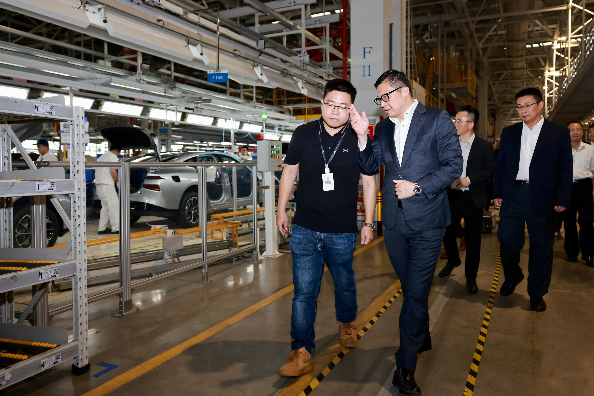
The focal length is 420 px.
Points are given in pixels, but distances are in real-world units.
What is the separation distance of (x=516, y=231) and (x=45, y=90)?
27.8 feet

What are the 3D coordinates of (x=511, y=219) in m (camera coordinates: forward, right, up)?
(3.82, 1.93, -0.19)

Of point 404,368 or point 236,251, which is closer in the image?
point 404,368

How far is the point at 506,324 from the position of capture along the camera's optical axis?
11.2 feet

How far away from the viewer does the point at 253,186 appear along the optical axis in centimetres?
556

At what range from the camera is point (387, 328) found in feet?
10.9

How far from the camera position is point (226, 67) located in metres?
6.81

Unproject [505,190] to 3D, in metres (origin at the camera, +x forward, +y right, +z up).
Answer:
(3.80, 1.87, 0.06)

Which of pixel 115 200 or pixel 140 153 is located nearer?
pixel 115 200

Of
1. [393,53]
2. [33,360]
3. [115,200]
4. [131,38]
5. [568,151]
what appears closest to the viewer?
[33,360]

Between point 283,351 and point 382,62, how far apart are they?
5.11 m

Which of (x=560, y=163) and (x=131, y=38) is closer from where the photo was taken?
(x=560, y=163)

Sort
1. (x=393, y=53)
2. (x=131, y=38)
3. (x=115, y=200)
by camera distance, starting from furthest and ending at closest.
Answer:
(x=393, y=53) > (x=131, y=38) > (x=115, y=200)

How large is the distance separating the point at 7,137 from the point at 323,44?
24.1 feet

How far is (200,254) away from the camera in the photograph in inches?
202

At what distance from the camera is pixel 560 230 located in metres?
7.95

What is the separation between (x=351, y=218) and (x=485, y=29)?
1620 centimetres

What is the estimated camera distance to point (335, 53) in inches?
378

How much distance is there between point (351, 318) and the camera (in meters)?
2.98

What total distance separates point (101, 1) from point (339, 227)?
3.88 metres

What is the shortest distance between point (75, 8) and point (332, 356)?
4276 millimetres

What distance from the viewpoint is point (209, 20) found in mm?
6660

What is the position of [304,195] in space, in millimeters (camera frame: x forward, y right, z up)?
(2670, 49, 17)
